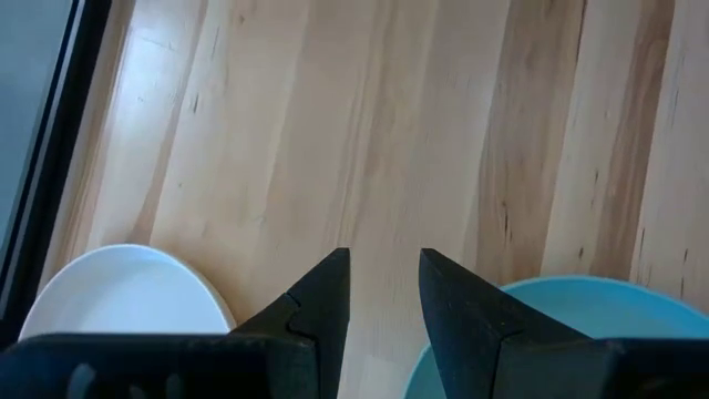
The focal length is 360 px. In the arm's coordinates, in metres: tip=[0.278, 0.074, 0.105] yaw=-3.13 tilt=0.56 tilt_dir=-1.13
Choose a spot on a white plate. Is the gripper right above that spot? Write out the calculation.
White plate: pixel (126, 289)
Where the gripper would land: (423, 262)
Error right in the picture ≈ -0.219 m
Error up in the picture ≈ -0.019 m
Picture right, in the arm's axes = (cos(yaw), sin(yaw)) = (cos(-3.13), sin(-3.13)) = (-1.000, -0.012)
Picture up, in the arm's axes = (-sin(yaw), cos(yaw)) = (0.012, -1.000)
Move = error right * picture right + error up * picture up = -0.219 * (-1.000, -0.012) + (-0.019) * (0.012, -1.000) = (0.219, 0.022) m
Goal = tip + move = (0.278, 0.074) + (0.219, 0.022) = (0.497, 0.096) m
Distance to move = sqrt(0.219^2 + 0.022^2) = 0.220 m
Lined up (within 0.02 m)? 0.220 >= 0.02, so no
